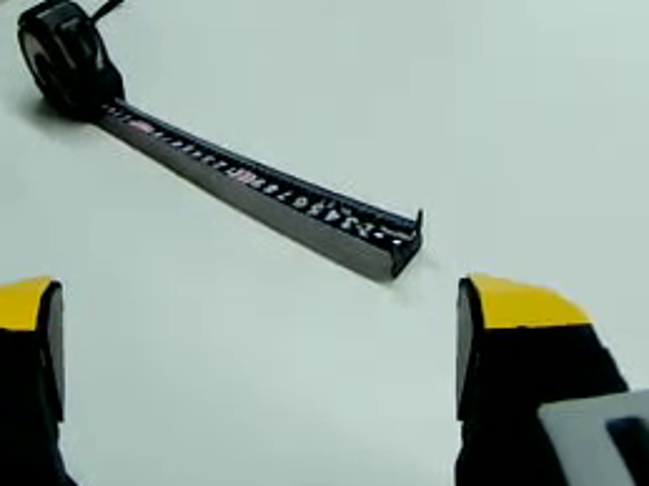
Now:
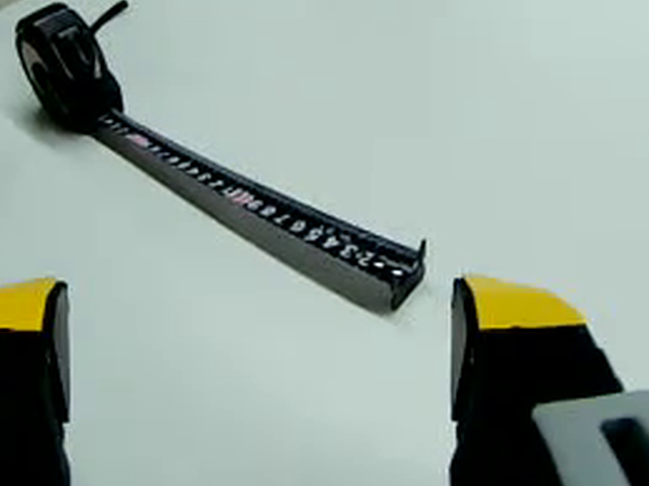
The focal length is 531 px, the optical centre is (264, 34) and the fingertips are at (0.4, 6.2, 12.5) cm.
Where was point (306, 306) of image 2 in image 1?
[309, 280]
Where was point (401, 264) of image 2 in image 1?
[400, 233]
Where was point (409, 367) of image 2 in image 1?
[411, 340]
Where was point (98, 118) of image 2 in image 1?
[102, 107]
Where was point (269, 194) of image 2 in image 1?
[271, 173]
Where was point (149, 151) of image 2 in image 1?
[152, 136]
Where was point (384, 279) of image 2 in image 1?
[384, 248]
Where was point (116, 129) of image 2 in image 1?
[119, 116]
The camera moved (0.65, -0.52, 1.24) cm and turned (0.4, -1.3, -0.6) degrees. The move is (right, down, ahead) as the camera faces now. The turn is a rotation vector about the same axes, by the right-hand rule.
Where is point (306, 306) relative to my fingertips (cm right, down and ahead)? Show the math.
Same point in image 1: (309, 280)
Lens distortion: too large to triangulate
Depth by eye: about 20.5 cm
Right of the camera: about 1.8 cm
Down from the camera: about 11.6 cm
From the fingertips = (right, down, depth) - fingertips = (1.8, 11.6, 20.5) - (0.4, 6.2, 12.5) = (1.4, 5.4, 8.0) cm
Between the fingers? no
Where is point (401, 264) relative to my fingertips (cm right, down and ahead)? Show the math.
Same point in image 1: (400, 233)
Lens distortion: too large to triangulate
Depth by eye: about 20.1 cm
Right of the camera: about 5.7 cm
Down from the camera: about 9.5 cm
From the fingertips = (right, down, depth) - fingertips = (5.7, 9.5, 20.1) - (0.4, 6.2, 12.5) = (5.3, 3.3, 7.6) cm
Between the fingers? no
